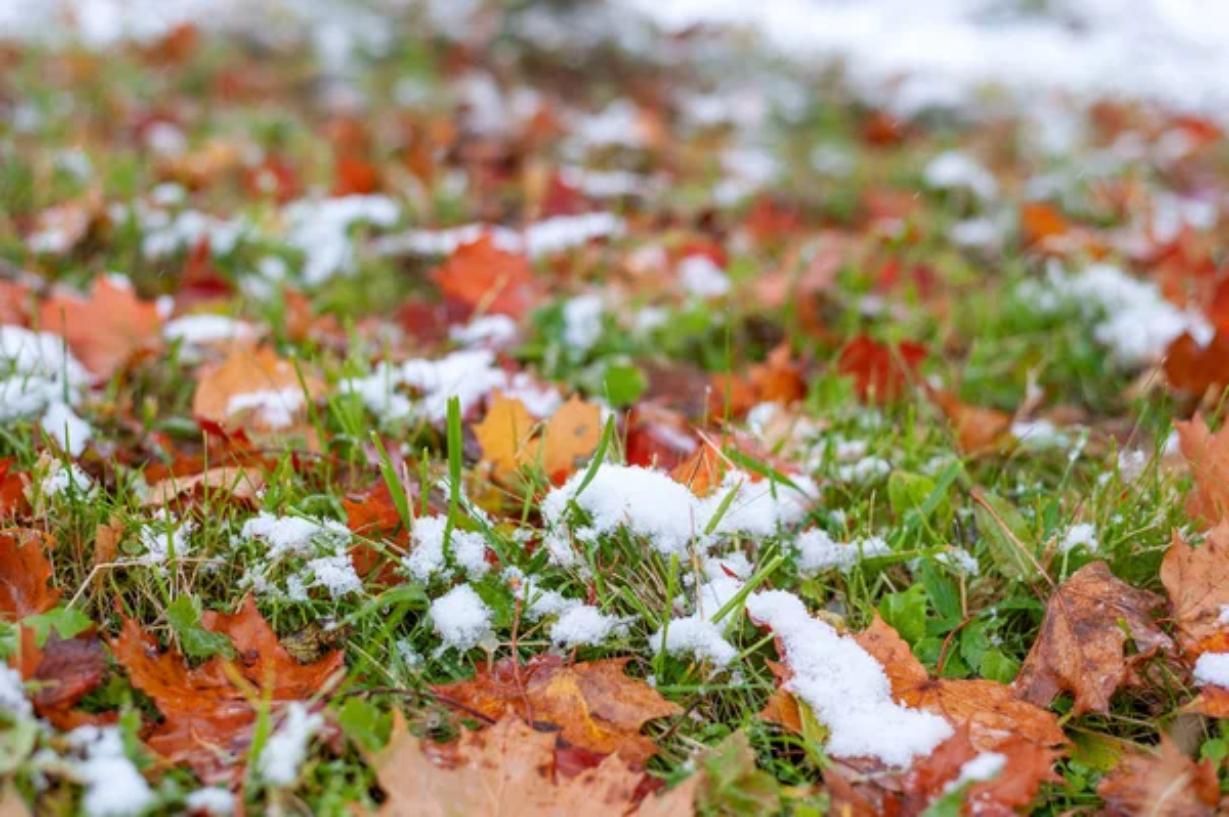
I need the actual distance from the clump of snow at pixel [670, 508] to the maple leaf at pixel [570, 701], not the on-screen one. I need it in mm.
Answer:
Close to 95 mm.
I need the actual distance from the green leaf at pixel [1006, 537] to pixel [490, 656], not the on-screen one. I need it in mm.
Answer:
Close to 235 mm.
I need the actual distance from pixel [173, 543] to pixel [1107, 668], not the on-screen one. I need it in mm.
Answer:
Close to 372 mm.
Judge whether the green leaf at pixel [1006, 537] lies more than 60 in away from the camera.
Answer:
Nope.
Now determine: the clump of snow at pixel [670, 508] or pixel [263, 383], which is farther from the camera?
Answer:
That would be pixel [263, 383].
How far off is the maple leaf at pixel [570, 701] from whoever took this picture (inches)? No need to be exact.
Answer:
About 22 in.
